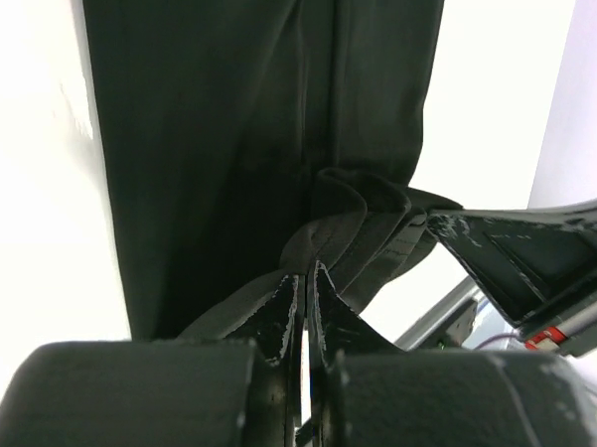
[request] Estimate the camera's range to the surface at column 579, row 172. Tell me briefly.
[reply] Measured from the camera, the surface at column 579, row 172 is 540 mm away.
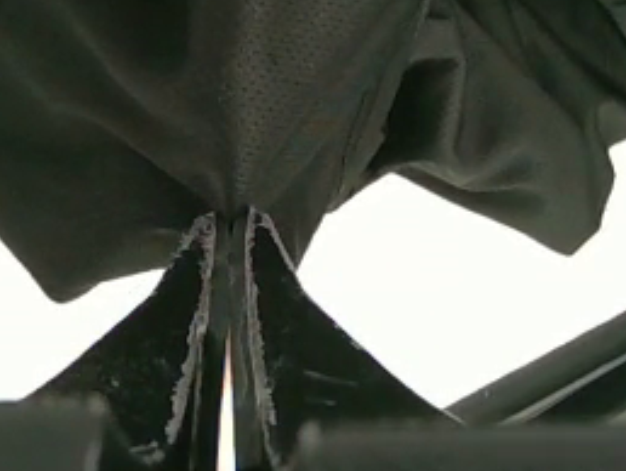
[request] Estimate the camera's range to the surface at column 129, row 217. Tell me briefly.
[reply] Measured from the camera, the surface at column 129, row 217 is 169 mm away.
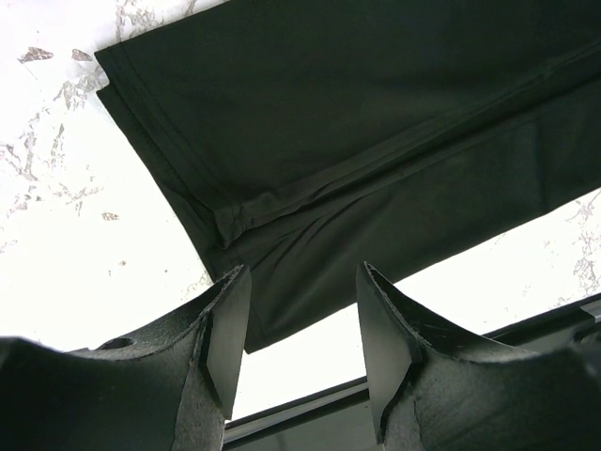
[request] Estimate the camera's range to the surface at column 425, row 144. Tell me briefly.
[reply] Measured from the camera, the surface at column 425, row 144 is 263 mm away.
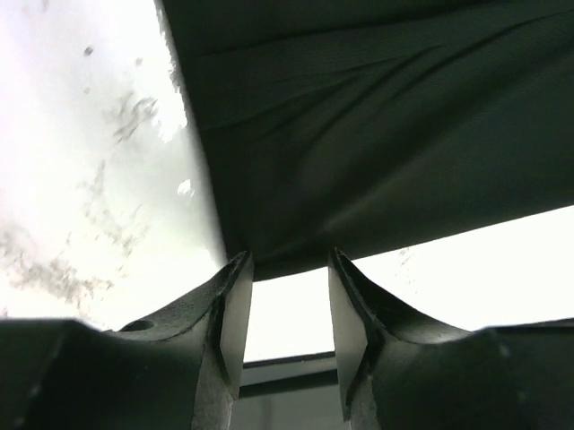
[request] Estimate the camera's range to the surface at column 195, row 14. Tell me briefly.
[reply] Measured from the camera, the surface at column 195, row 14 is 108 mm away.
